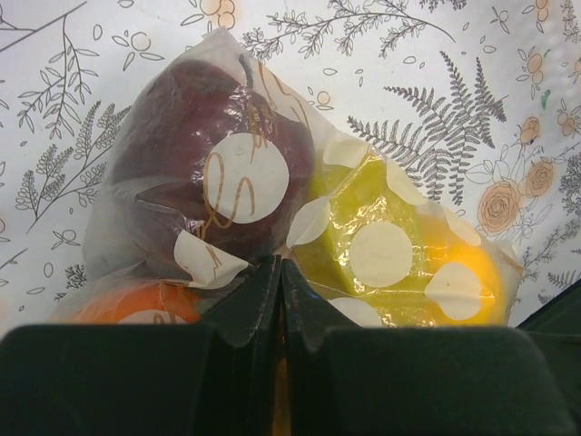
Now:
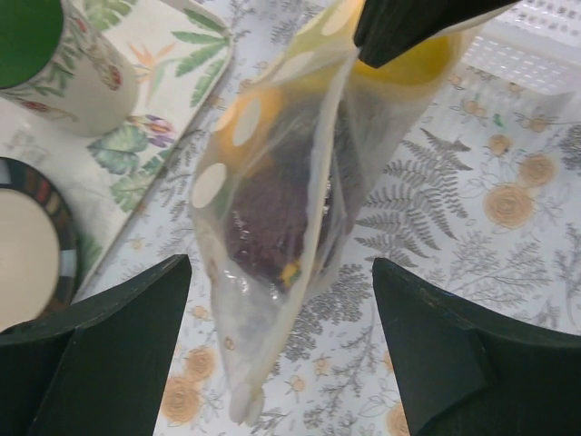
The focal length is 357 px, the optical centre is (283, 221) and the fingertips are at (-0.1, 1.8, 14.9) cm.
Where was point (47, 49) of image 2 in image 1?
out of view
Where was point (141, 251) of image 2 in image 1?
out of view
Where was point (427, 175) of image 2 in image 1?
[450, 131]
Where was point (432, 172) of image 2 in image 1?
[458, 129]
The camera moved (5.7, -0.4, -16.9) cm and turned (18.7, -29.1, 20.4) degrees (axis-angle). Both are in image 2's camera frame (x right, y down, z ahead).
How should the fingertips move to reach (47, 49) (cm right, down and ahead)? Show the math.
In image 1: out of view, so can't triangulate
Depth ≈ 27.6 cm
Right of the camera ≈ -18.5 cm
Down from the camera ≈ -13.5 cm
Offset = (right, down, depth) − fingertips = (-18.5, -13.5, 27.6) − (-0.1, 1.8, 14.9) = (-18.4, -15.3, 12.7) cm
Between the fingers? no
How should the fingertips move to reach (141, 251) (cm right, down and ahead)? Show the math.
In image 1: out of view, so can't triangulate
Depth ≈ 37.4 cm
Right of the camera = (x − centre x) × depth / focal length = (141 − 283) × 37.4 / 357 = -14.9 cm
Down from the camera = (y − centre y) × depth / focal length = (251 − 221) × 37.4 / 357 = 3.1 cm
Offset = (right, down, depth) − fingertips = (-14.9, 3.1, 37.4) − (-0.1, 1.8, 14.9) = (-14.8, 1.3, 22.5) cm
Between the fingers? no
